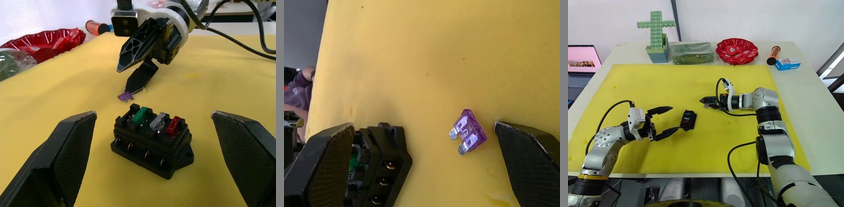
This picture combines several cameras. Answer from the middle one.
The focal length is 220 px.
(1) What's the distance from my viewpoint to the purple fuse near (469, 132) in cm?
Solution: 10.6 cm
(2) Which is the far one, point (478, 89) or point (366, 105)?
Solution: point (366, 105)
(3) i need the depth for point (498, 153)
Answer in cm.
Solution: 9.9 cm
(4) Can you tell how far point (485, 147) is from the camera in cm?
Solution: 10.4 cm
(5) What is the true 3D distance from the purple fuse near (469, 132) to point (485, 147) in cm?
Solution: 1.0 cm
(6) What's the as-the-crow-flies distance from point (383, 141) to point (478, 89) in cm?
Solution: 7.2 cm
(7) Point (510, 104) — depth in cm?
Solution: 9.9 cm
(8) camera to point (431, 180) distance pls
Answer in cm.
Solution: 12.4 cm
